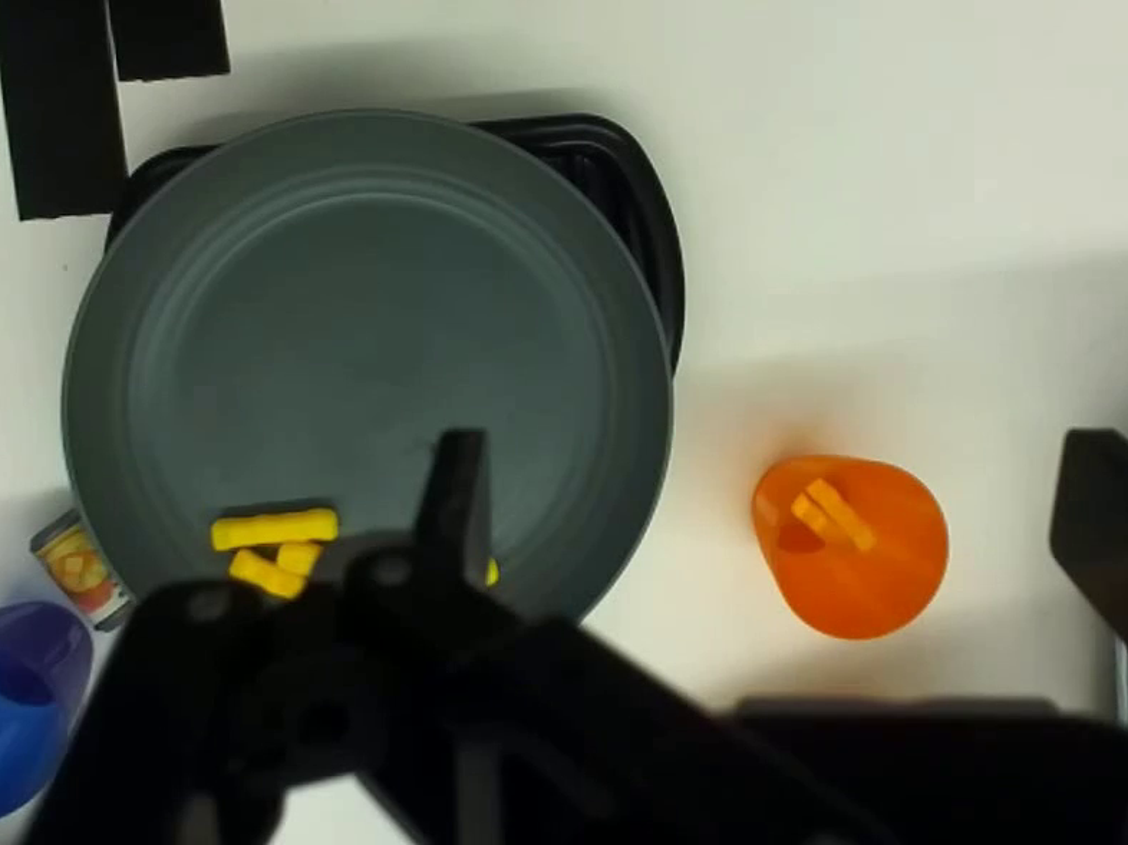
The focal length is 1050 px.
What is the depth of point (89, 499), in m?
0.449
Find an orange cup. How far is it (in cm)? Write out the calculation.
Pixel: (851, 527)
Endpoints: (761, 548), (947, 548)
Apparent size = 947 - 761 = 186 px
True size ≈ 7.6 cm
Depth = focal length · true size / apparent size = 1050 · 7.6 / 186 = 42.9 cm
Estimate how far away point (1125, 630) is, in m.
0.140
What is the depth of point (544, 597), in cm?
46.9
